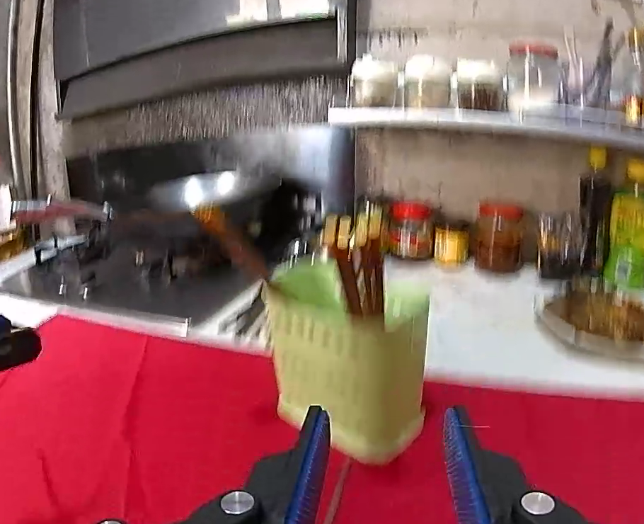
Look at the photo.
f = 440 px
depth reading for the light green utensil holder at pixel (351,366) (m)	0.34
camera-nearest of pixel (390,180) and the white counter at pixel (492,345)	white counter at pixel (492,345)
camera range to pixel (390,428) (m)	0.36
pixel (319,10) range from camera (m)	0.75
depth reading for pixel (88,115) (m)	1.10
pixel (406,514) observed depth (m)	0.29
